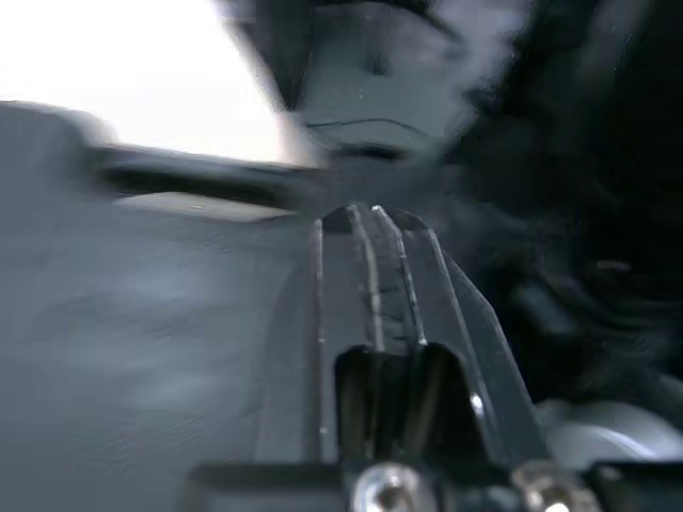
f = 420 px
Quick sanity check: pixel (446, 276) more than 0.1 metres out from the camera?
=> No.
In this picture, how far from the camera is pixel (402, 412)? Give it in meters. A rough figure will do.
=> About 0.06 metres.
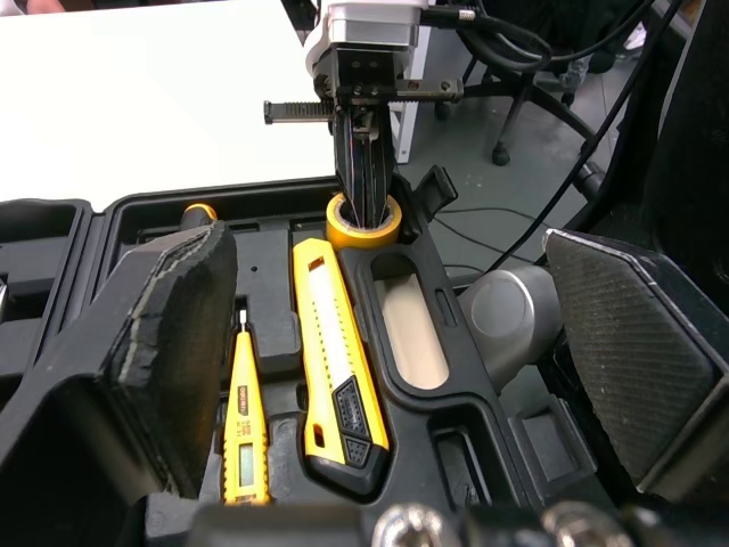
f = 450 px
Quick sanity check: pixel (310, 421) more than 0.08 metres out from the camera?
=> Yes.
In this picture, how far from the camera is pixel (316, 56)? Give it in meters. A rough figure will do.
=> About 0.25 metres.
